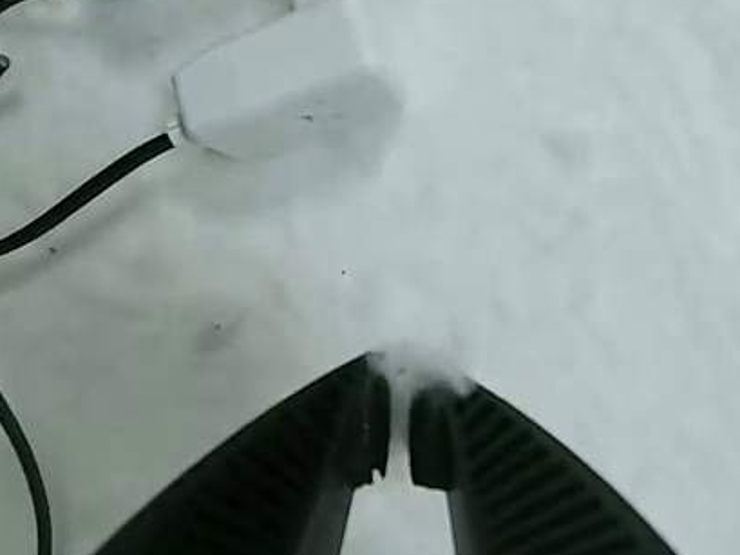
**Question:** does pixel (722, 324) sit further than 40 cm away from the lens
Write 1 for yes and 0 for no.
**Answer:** 0

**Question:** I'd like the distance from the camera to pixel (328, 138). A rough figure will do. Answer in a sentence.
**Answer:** Pixel (328, 138) appears at a camera distance of 21 cm.

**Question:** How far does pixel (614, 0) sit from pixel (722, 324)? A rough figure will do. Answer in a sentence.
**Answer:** In the real scene, pixel (722, 324) and pixel (614, 0) are separated by 8 cm, point to point.

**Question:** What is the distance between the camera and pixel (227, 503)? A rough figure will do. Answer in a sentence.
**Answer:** Measured from the camera, pixel (227, 503) is 10 cm away.

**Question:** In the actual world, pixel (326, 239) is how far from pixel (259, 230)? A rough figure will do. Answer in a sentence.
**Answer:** Measured in 3D, the distance from pixel (326, 239) to pixel (259, 230) is 2 cm.

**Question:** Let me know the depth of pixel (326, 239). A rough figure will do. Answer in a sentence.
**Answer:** Pixel (326, 239) sits 21 cm from the camera.

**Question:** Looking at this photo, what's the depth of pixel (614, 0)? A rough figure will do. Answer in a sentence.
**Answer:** From the lens, pixel (614, 0) is about 19 cm away.

